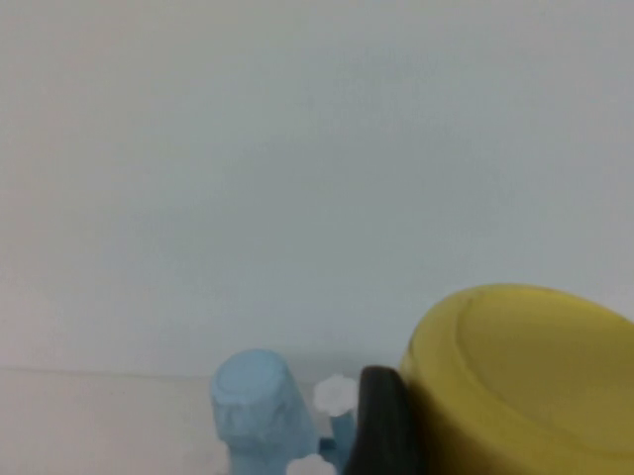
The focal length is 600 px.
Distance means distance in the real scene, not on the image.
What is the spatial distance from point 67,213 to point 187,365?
7.69 inches

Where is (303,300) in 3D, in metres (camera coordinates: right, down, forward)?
(-0.005, 0.050, 0.531)

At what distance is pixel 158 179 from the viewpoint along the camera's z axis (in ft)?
1.57

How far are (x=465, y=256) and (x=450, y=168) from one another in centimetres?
7.9

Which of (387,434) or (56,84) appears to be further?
(56,84)

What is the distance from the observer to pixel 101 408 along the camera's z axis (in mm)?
577

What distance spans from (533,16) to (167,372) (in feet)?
1.53

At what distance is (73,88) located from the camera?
442mm

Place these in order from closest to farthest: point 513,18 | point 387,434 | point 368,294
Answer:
point 387,434 < point 513,18 < point 368,294

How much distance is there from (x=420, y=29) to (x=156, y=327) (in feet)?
1.22

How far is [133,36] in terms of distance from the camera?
408 mm

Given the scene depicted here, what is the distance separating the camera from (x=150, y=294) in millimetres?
559

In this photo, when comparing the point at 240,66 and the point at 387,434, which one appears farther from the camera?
the point at 240,66

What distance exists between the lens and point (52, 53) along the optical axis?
428 mm

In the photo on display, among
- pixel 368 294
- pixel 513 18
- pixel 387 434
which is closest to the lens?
pixel 387 434

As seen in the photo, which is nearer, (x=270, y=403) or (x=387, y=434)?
(x=387, y=434)

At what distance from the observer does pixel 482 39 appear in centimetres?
37.0

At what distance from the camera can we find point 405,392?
0.10 meters

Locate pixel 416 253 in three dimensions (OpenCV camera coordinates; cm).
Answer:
(8.6, 0.8, 48.0)

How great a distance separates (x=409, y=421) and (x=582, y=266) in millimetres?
410

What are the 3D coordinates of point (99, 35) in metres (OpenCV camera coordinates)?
(-0.143, -0.143, 0.412)

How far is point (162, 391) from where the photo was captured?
0.59 meters

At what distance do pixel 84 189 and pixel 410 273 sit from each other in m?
0.28
